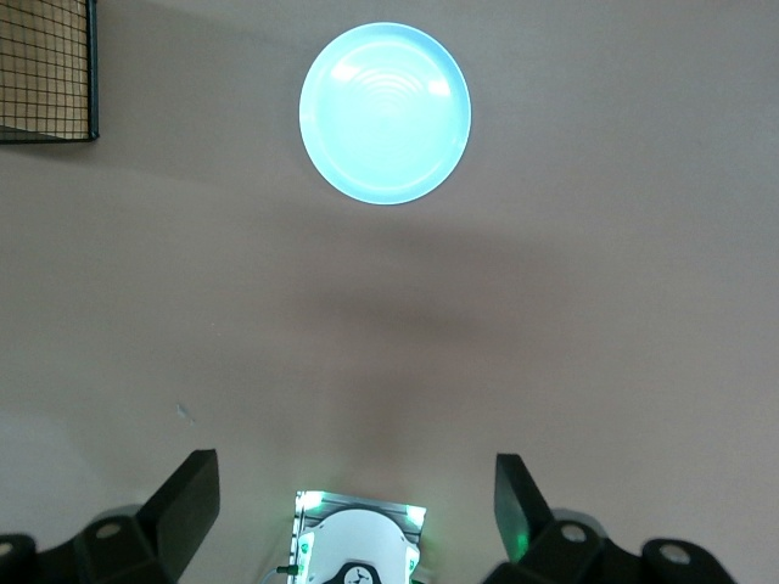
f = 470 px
What 3D move, in the hand's own frame, puts the fingertips on the light-blue plate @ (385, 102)? Roughly is fine.
=> Head 1 cm to the right, 23 cm up and 38 cm forward.
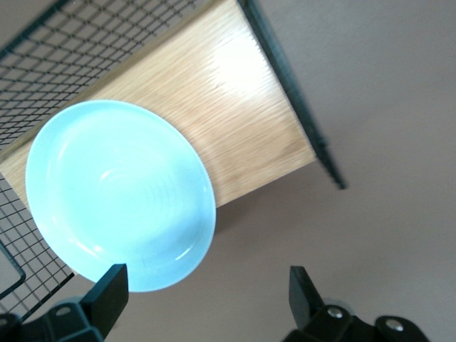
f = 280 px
What 3D move, in the hand's own frame, puts the fingertips on the plate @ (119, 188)? Roughly is fine.
=> Head 9 cm to the left, 3 cm up and 11 cm forward.
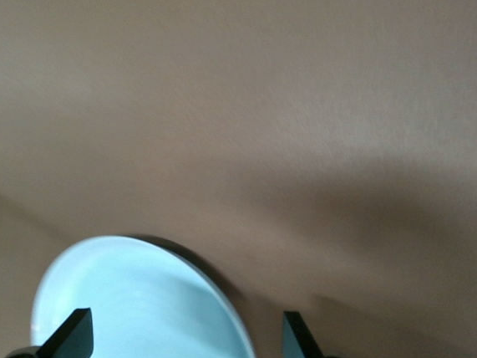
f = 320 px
What 3D move, in the hand's own frame, puts the fingertips on the light-blue plate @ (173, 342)? Roughly is fine.
=> Head 1 cm to the left, 4 cm down and 5 cm forward.
